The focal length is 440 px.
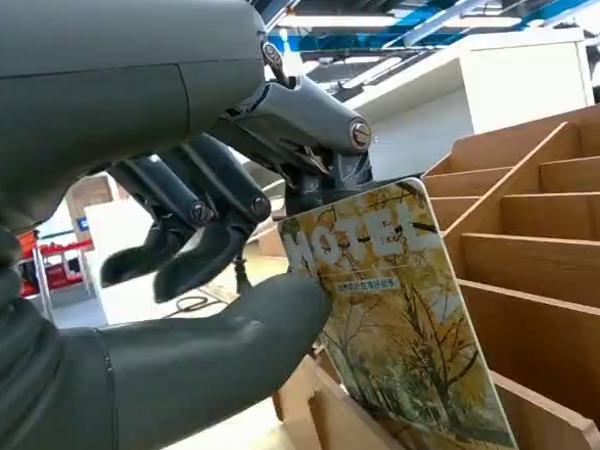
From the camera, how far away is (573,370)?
0.324ft

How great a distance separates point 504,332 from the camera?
119 millimetres

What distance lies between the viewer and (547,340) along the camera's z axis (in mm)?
104

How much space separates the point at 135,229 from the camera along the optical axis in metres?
1.109

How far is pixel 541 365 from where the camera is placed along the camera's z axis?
10.8cm
